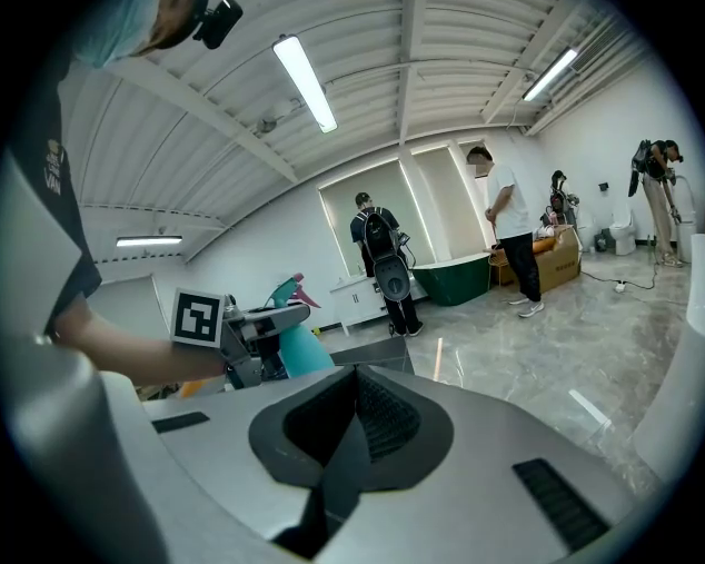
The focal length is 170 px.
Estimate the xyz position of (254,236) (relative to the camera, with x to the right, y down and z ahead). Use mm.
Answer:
(-2005, -928, 3084)

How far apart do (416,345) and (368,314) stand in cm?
96.2

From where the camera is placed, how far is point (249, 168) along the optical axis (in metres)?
2.020

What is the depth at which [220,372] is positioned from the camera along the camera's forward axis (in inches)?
7.08

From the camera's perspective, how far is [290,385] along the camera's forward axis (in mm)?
79

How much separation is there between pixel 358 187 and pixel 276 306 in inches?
122.34

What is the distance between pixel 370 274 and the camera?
1.835 meters

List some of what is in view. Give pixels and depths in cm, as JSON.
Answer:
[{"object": "bottle", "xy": [296, 350], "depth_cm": 25.1}]

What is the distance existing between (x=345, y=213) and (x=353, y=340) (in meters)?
2.182

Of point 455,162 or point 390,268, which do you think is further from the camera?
point 455,162

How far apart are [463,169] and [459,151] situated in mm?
364

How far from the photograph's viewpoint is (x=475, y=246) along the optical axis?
8.565 feet

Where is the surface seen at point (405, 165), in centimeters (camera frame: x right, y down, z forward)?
(93.1, -207.5, 255.0)

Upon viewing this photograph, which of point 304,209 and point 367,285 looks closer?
point 367,285

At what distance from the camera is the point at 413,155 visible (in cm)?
255.0

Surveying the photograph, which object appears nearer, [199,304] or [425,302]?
[199,304]

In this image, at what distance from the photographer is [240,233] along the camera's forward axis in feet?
10.229

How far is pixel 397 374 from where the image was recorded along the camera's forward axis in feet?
0.278
